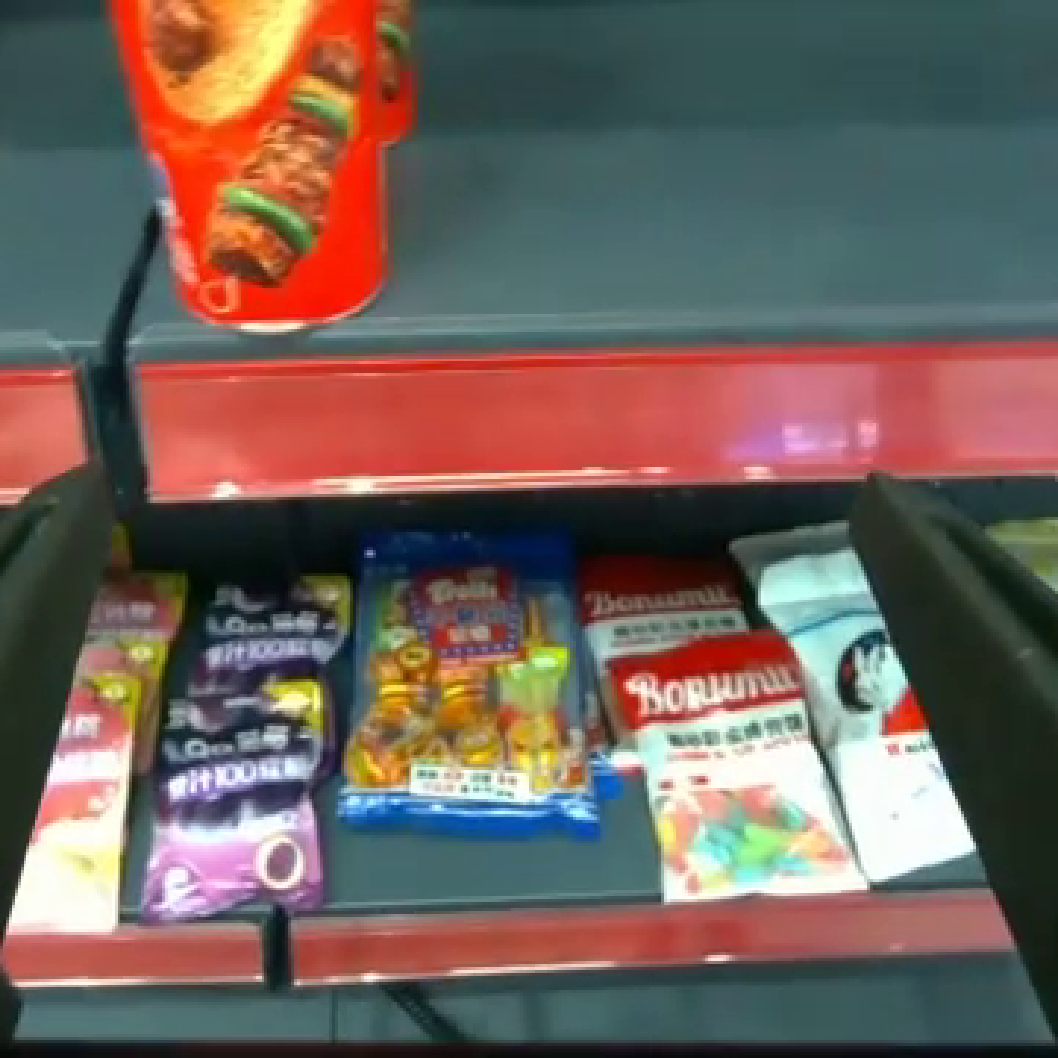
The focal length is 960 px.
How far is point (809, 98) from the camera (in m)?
0.393
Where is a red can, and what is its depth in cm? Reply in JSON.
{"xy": [251, 72], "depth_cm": 22.4}
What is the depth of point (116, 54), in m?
0.432
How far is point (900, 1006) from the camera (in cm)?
89.5
